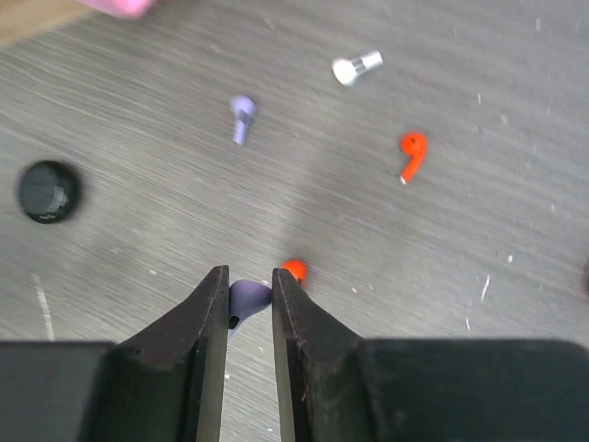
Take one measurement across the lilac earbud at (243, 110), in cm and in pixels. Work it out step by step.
Actual span ≈ 2.9 cm
Endpoints: (242, 95), (246, 137)
Span in pixels = √((246 − 242)² + (137 − 95)²) = 42 px
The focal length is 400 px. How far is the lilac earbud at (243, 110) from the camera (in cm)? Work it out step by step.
Distance = focal length × actual span ÷ span in pixels = 400 × 2.9 ÷ 42 = 27.6 cm
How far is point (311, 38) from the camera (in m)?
0.282
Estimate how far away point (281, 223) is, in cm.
28.7
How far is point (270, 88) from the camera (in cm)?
28.7
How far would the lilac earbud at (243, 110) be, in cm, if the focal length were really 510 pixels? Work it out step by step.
Distance = focal length × actual span ÷ span in pixels = 510 × 2.9 ÷ 42 = 35.2 cm
